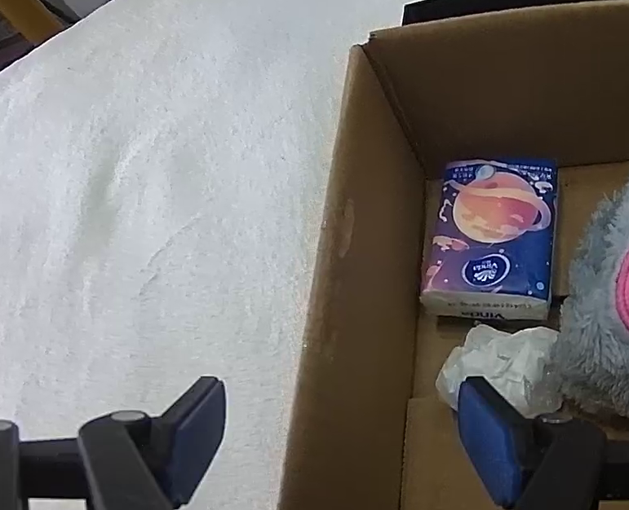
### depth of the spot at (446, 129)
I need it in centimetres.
25.3

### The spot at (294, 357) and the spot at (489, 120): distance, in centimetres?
14.3

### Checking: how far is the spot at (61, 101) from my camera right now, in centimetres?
56.0

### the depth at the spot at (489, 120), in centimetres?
24.3

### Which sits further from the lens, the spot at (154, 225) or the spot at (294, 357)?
spot at (154, 225)

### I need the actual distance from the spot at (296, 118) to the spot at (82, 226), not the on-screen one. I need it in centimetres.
18.4

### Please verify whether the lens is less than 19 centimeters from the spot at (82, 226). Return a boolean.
False

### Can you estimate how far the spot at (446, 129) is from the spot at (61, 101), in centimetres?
44.8

